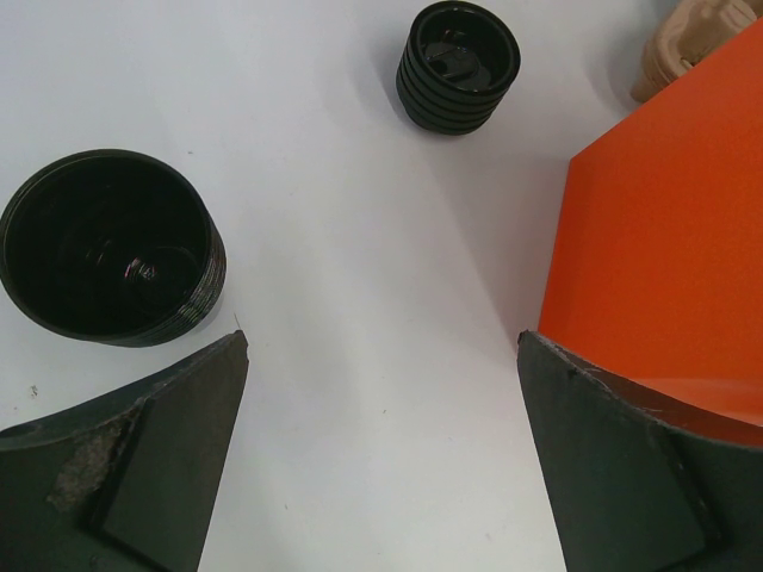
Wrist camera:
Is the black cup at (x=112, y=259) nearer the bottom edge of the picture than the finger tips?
no
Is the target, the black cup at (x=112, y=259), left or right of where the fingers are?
left
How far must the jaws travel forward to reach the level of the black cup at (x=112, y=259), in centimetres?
roughly 12.3 centimetres
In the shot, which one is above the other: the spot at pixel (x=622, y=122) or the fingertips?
the spot at pixel (x=622, y=122)
